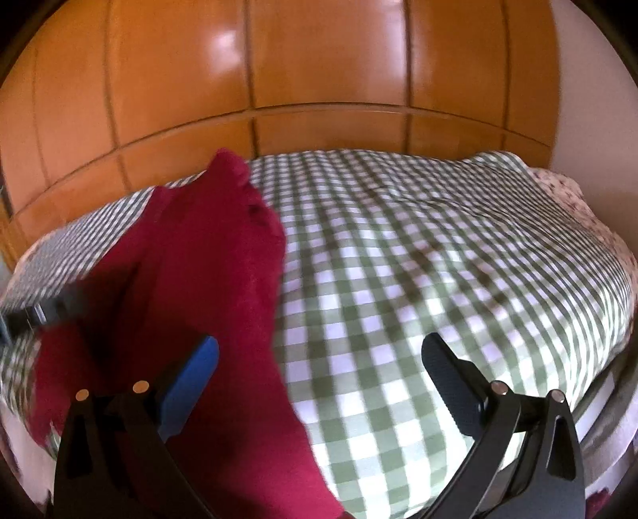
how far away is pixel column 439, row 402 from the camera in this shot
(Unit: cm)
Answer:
12.9 centimeters
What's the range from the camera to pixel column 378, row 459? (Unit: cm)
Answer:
10.9 centimeters
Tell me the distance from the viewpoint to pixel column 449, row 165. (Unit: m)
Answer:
0.503 meters
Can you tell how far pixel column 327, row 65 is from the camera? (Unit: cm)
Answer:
42.6 centimeters
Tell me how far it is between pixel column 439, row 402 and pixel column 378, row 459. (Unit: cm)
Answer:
5.5 centimeters
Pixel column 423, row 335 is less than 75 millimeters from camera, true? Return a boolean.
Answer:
False
